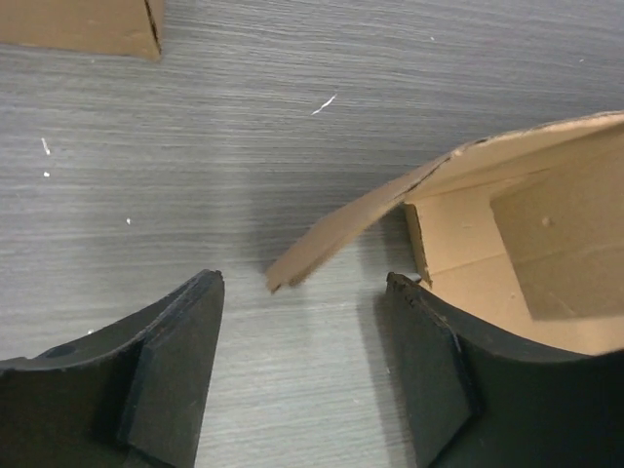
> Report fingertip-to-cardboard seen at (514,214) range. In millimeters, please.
207 mm
